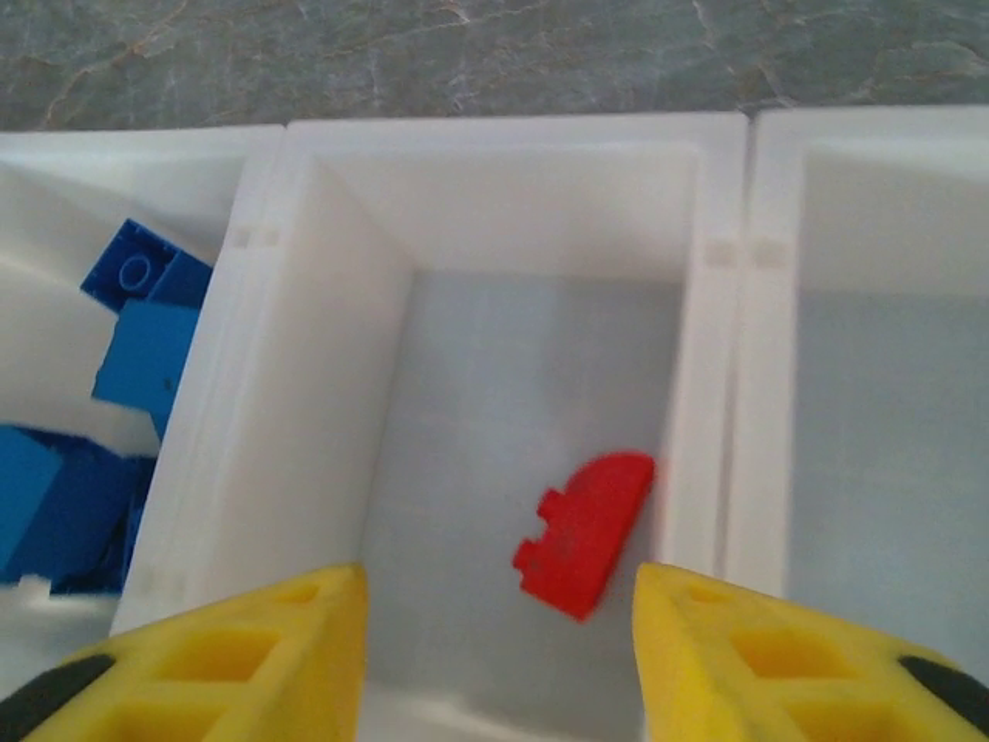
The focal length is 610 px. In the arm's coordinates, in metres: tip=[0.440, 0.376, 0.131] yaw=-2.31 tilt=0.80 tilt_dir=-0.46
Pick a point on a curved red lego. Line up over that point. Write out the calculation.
Curved red lego: pixel (586, 529)
Spot straight below the gripper: (577, 578)
Offset right in the image ≈ 0.002 m
Offset up in the image ≈ 0.013 m
Image right, in the arm's axes = (cos(yaw), sin(yaw)) = (cos(-2.31), sin(-2.31)) = (-0.674, -0.739)
Image up, in the arm's axes = (-sin(yaw), cos(yaw)) = (0.739, -0.674)
Move = offset right × image right + offset up × image up = 0.002 × (-0.674, -0.739) + 0.013 × (0.739, -0.674) = (0.008, -0.010) m
Goal = tip + move = (0.440, 0.376) + (0.008, -0.010) = (0.448, 0.366) m
Distance to move = √(0.008² + (-0.010)²) = 0.013 m
Lined up before the move (within 0.02 m)? 0.013 < 0.02, so yes
